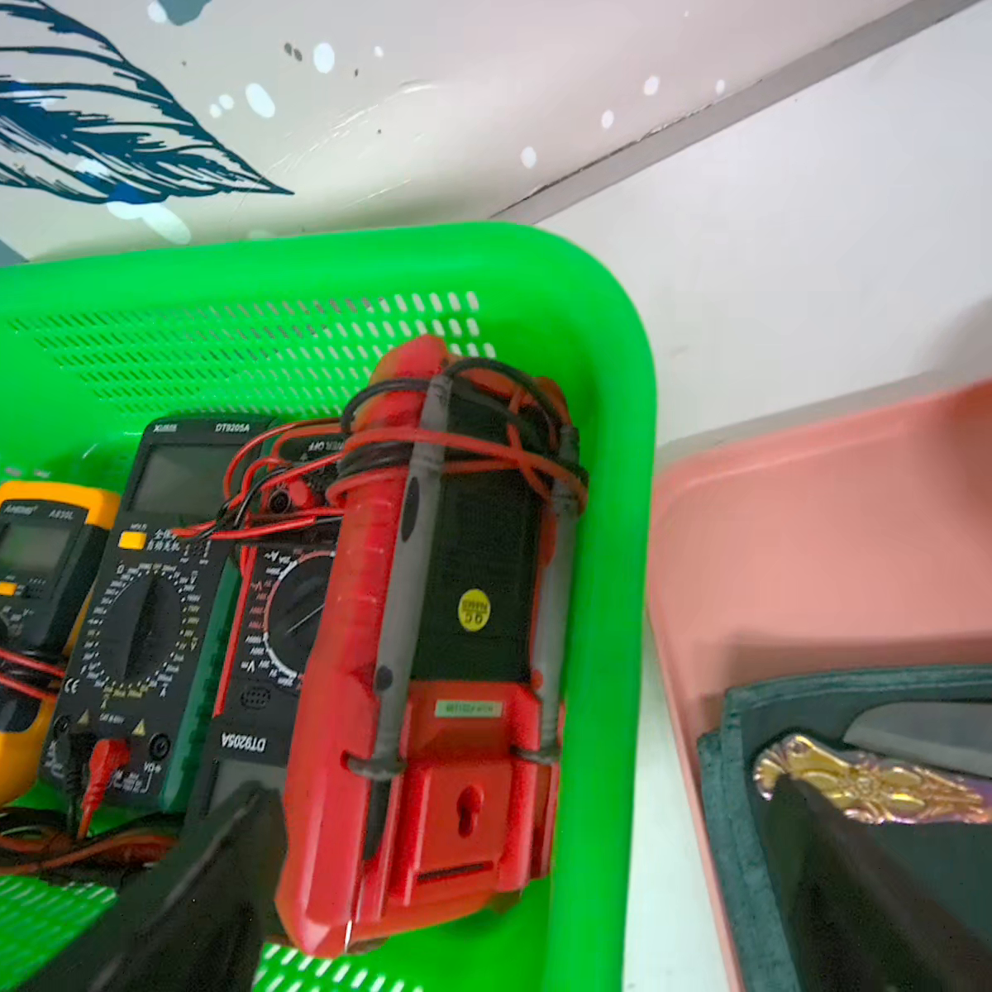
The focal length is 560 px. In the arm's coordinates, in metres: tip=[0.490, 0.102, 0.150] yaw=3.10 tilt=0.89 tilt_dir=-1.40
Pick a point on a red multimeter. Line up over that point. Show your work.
Red multimeter: pixel (436, 654)
Going straight down, the gripper lands at: (565, 790)
Error right in the image: about -0.038 m
Error up in the image: about 0.031 m
Image right, in the arm's axes = (cos(yaw), sin(yaw)) = (cos(3.10), sin(3.10)) = (-0.999, 0.042)
Image up, in the arm's axes = (-sin(yaw), cos(yaw)) = (-0.042, -0.999)
Move = error right * image right + error up * image up = -0.038 * (-0.999, 0.042) + 0.031 * (-0.042, -0.999) = (0.037, -0.033) m
New position = tip + move = (0.490, 0.102) + (0.037, -0.033) = (0.527, 0.069) m
Length of the move = sqrt(0.037^2 + (-0.033)^2) = 0.050 m
Lined up before the move (within 0.02 m)? 0.050 >= 0.02, so no
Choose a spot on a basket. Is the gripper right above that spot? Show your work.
Basket: pixel (617, 480)
Going straight down, the gripper lands at: (565, 790)
Error right in the image: about 0.016 m
Error up in the image: about 0.072 m
Image right, in the arm's axes = (cos(yaw), sin(yaw)) = (cos(3.10), sin(3.10)) = (-0.999, 0.042)
Image up, in the arm's axes = (-sin(yaw), cos(yaw)) = (-0.042, -0.999)
Move = error right * image right + error up * image up = 0.016 * (-0.999, 0.042) + 0.072 * (-0.042, -0.999) = (-0.019, -0.071) m
New position = tip + move = (0.490, 0.102) + (-0.019, -0.071) = (0.471, 0.031) m
Length of the move = sqrt((-0.019)^2 + (-0.071)^2) = 0.073 m
Lined up (within 0.02 m)? 0.073 >= 0.02, so no
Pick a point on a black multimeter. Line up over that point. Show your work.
Black multimeter: pixel (282, 618)
Going straight down, the gripper lands at: (565, 790)
Error right in the image: about -0.125 m
Error up in the image: about 0.052 m
Image right, in the arm's axes = (cos(yaw), sin(yaw)) = (cos(3.10), sin(3.10)) = (-0.999, 0.042)
Image up, in the arm's axes = (-sin(yaw), cos(yaw)) = (-0.042, -0.999)
Move = error right * image right + error up * image up = -0.125 * (-0.999, 0.042) + 0.052 * (-0.042, -0.999) = (0.123, -0.057) m
New position = tip + move = (0.490, 0.102) + (0.123, -0.057) = (0.613, 0.045) m
Length of the move = sqrt(0.123^2 + (-0.057)^2) = 0.136 m
Lined up before the move (within 0.02 m)? 0.136 >= 0.02, so no
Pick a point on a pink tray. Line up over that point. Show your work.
Pink tray: pixel (840, 531)
Going straight down, the gripper lands at: (565, 790)
Error right in the image: about 0.096 m
Error up in the image: about 0.082 m
Image right, in the arm's axes = (cos(yaw), sin(yaw)) = (cos(3.10), sin(3.10)) = (-0.999, 0.042)
Image up, in the arm's axes = (-sin(yaw), cos(yaw)) = (-0.042, -0.999)
Move = error right * image right + error up * image up = 0.096 * (-0.999, 0.042) + 0.082 * (-0.042, -0.999) = (-0.099, -0.078) m
New position = tip + move = (0.490, 0.102) + (-0.099, -0.078) = (0.391, 0.024) m
Length of the move = sqrt((-0.099)^2 + (-0.078)^2) = 0.126 m
Lined up before the move (within 0.02 m)? 0.126 >= 0.02, so no
